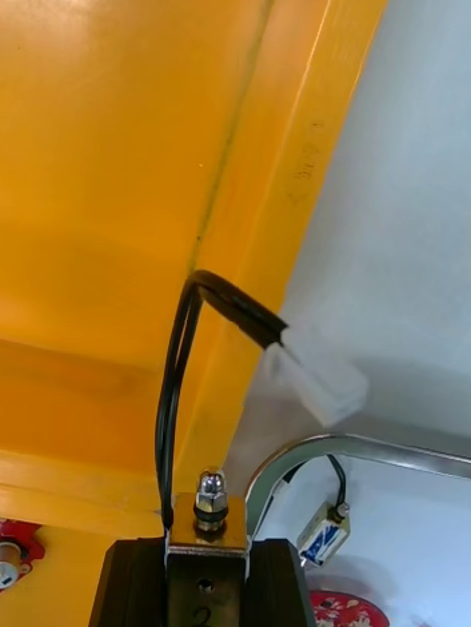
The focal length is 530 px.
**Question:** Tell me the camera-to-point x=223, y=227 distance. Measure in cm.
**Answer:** about 19.0 centimetres

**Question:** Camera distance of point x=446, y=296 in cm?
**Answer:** about 24.5 centimetres

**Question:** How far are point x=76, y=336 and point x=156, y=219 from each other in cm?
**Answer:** about 6.4 centimetres

